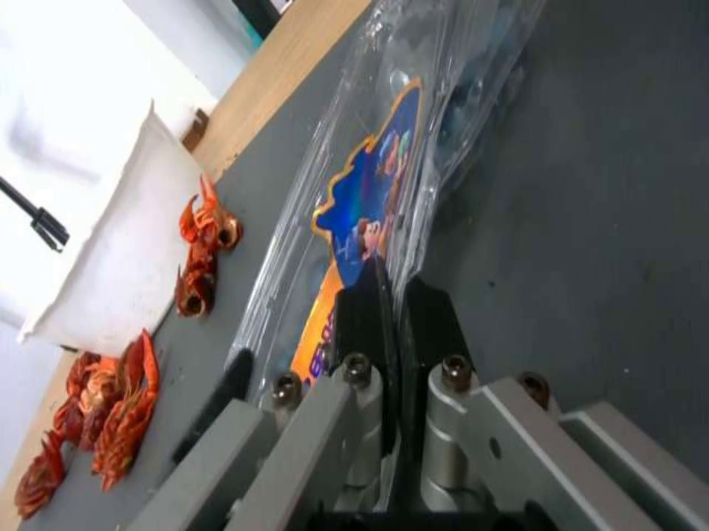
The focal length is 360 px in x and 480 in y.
Seen from the camera, of the spot at pixel column 187, row 273 and the spot at pixel column 502, row 331 the further one is the spot at pixel column 187, row 273.
The direct distance between the spot at pixel column 657, row 391 and the spot at pixel column 520, row 475 works out to 46 mm.
The depth at the spot at pixel column 546, row 231 is 121 mm.
The estimated depth of the spot at pixel column 684, row 192 from the camera is 97 mm.
